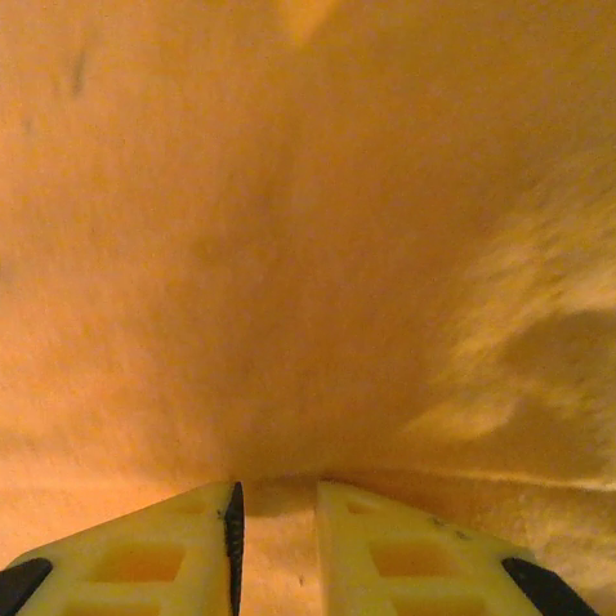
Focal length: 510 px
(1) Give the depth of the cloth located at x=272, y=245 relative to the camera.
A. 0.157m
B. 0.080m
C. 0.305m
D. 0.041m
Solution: B.
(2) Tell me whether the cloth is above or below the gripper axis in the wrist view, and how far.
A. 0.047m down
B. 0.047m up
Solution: B.
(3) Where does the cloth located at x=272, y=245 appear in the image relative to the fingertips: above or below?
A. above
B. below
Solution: A.
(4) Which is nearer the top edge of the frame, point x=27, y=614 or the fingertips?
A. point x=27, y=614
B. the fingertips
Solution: B.
